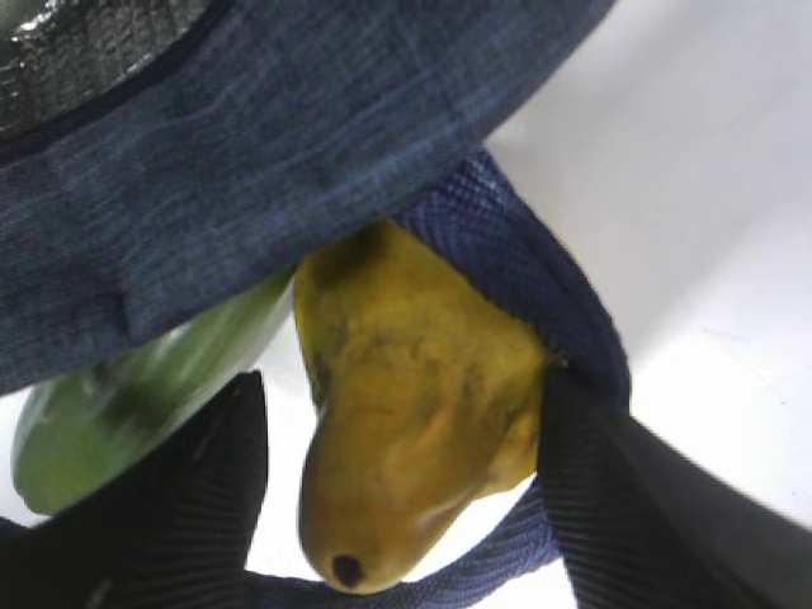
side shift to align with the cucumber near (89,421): 6 cm left
